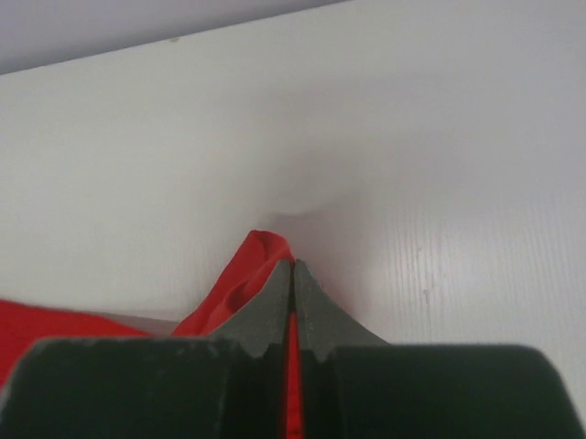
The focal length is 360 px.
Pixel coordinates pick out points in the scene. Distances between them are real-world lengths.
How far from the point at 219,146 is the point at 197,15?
0.117m

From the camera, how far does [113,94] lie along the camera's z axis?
0.360 m

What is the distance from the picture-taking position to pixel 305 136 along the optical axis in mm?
317

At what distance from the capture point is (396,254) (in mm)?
301

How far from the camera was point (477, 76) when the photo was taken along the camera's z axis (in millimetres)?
285

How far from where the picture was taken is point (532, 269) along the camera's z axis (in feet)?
0.915

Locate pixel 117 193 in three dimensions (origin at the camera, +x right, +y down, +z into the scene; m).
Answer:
(-0.180, -0.032, 0.362)

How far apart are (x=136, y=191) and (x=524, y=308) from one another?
36.2 cm

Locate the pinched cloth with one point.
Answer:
(252, 265)

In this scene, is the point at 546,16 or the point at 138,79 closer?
the point at 546,16

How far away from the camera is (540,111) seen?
0.275 meters

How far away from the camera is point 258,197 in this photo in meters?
0.328

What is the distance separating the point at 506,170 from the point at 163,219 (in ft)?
1.009

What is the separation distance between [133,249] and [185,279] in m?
0.065

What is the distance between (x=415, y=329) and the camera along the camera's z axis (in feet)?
0.982

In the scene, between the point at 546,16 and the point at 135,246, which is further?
the point at 135,246

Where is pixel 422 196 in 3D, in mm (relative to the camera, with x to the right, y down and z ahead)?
(107, -23, 296)
